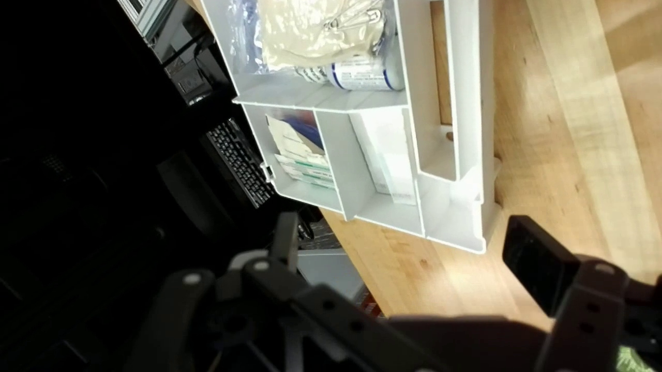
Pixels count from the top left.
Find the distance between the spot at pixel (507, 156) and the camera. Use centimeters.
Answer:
The spot at pixel (507, 156) sits about 24.7 cm away.
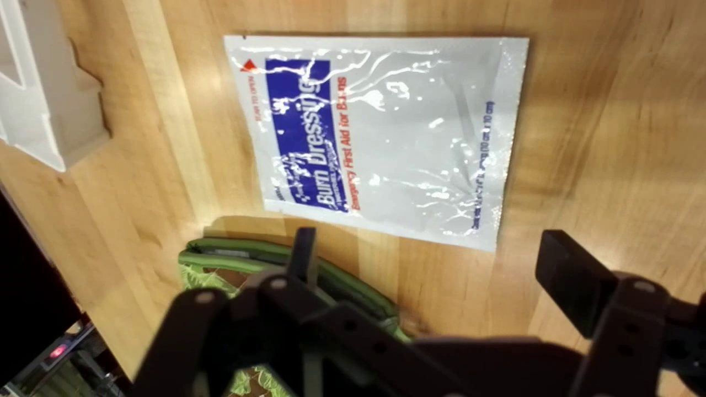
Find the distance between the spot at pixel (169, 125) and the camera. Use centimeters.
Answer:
The spot at pixel (169, 125) sits about 25.8 cm away.
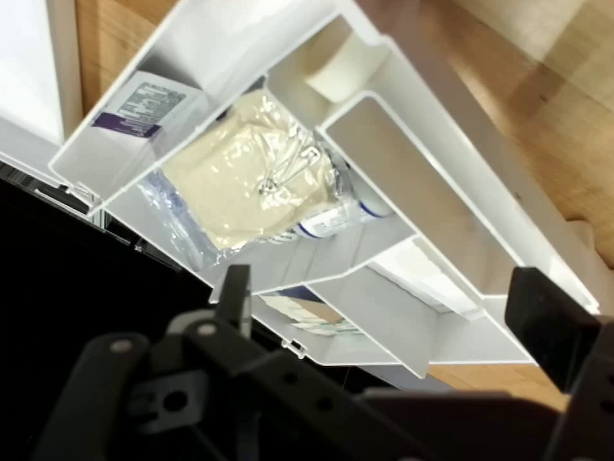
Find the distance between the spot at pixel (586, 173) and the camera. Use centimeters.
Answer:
The spot at pixel (586, 173) sits about 19.1 cm away.
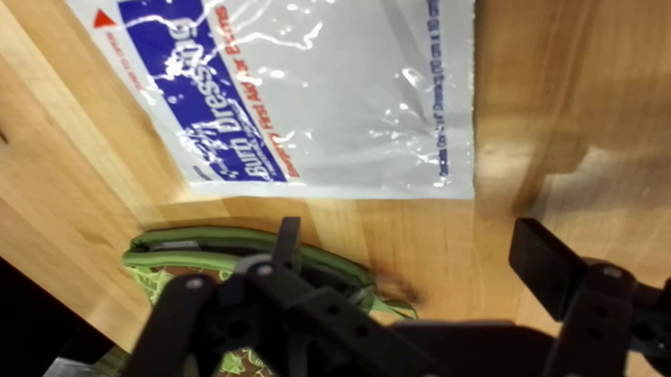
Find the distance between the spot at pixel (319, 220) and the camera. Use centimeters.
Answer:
The spot at pixel (319, 220) sits about 19.9 cm away.
